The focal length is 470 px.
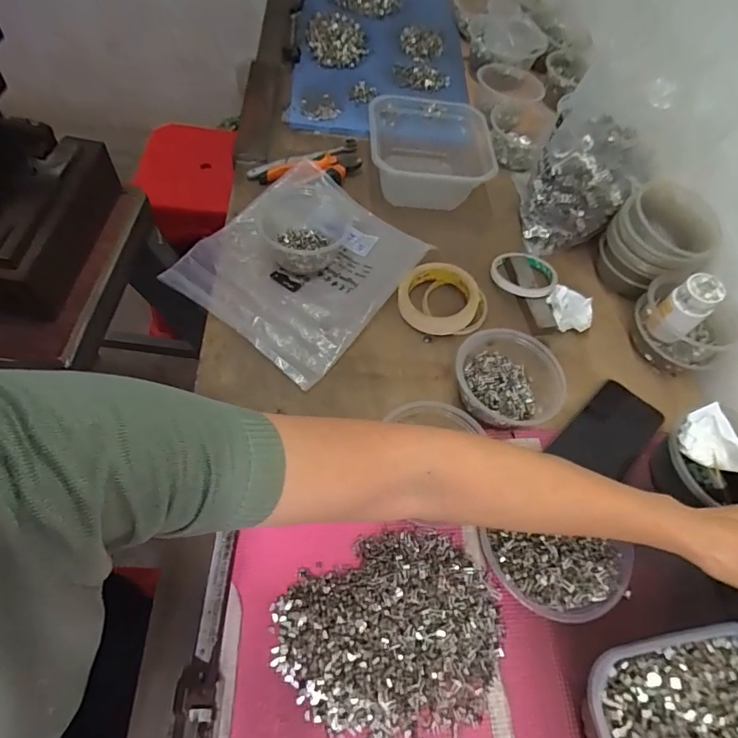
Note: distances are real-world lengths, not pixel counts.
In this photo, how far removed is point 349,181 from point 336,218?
0.088 metres

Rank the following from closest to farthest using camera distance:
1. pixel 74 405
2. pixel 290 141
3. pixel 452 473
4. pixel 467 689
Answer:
pixel 74 405 → pixel 452 473 → pixel 467 689 → pixel 290 141

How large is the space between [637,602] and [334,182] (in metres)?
0.608

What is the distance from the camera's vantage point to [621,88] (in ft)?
1.975

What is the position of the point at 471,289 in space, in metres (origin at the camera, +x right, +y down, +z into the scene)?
(0.128, -0.099, 0.585)

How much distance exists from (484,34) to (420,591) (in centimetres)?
89.9

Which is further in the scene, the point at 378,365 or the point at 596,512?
the point at 378,365

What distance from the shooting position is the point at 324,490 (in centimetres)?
28.1

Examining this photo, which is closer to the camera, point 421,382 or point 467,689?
point 467,689

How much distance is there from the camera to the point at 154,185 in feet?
3.738

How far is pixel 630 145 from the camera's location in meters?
0.629

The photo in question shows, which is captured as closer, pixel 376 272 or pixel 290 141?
pixel 376 272

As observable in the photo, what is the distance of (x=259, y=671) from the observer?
38.0 cm

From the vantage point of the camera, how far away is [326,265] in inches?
23.79

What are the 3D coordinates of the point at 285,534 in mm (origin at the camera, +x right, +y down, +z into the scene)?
(-77, 153, 432)

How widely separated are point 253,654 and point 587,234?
635 mm

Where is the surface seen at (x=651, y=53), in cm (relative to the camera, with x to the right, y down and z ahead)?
(35.6, -39.7, 59.0)

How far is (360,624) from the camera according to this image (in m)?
0.387

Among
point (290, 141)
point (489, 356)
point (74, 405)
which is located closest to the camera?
point (74, 405)

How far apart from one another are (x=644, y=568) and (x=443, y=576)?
19.7cm

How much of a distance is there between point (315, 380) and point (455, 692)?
1.043ft

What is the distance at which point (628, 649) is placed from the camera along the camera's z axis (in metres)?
0.352

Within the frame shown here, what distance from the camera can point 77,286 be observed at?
0.588 meters
